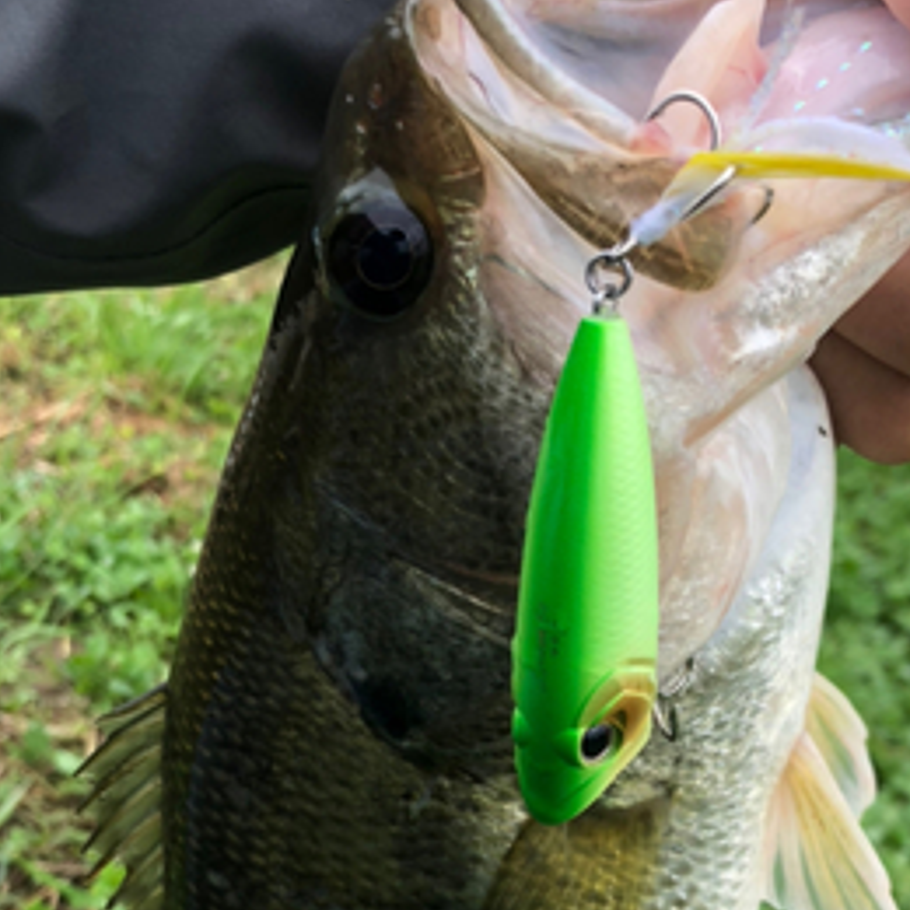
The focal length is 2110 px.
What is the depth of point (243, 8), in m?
0.416
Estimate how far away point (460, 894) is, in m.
0.395
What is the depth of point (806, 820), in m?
0.433
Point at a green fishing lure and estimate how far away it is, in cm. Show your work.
Pixel: (614, 491)
Endpoints: (523, 792), (768, 127)
Apparent size = √((768 − 523)² + (792 − 127)²) = 709 px
Actual size ≈ 10.0 cm
Depth = focal length × actual size / apparent size = 2110 × 10.0 / 709 = 29.8 cm
